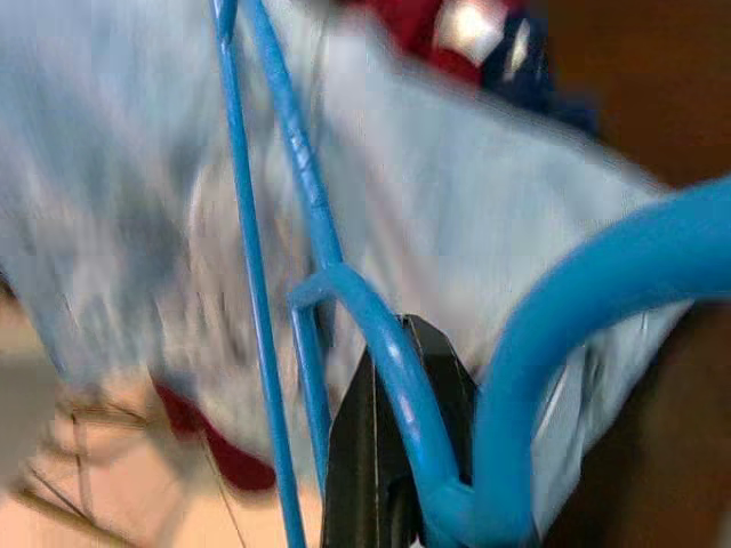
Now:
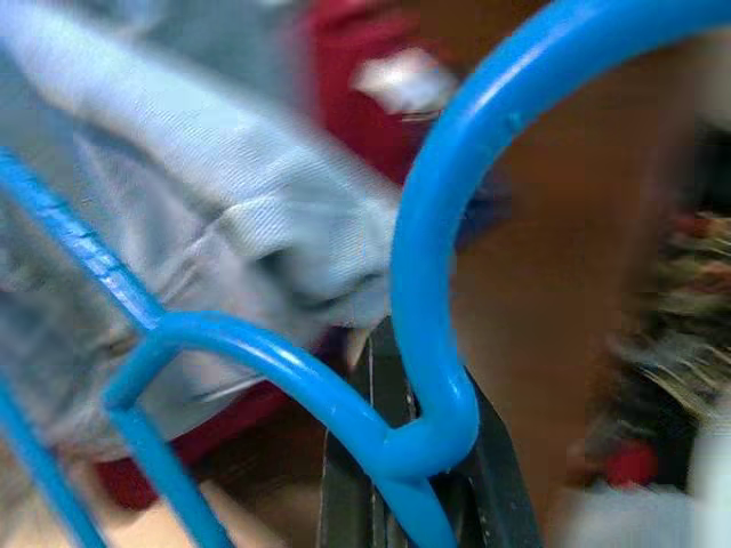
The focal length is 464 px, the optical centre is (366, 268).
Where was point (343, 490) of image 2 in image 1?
on the gripper
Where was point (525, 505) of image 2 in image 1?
on the gripper
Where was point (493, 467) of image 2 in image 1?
on the gripper
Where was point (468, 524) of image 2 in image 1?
on the gripper
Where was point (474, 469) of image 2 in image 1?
on the gripper
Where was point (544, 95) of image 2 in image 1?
on the gripper
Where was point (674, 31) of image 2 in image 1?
on the gripper
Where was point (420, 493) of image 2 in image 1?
moved
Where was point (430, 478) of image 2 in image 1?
on the gripper
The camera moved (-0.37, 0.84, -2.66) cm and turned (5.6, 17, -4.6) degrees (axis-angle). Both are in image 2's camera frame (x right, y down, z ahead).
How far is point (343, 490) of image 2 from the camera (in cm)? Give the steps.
Same point in image 1: it moves with the camera, so can't triangulate
Depth by eye ~ 6.5 cm
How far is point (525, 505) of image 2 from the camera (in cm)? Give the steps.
Same point in image 1: it moves with the camera, so can't triangulate
Depth by eye ~ 6.4 cm
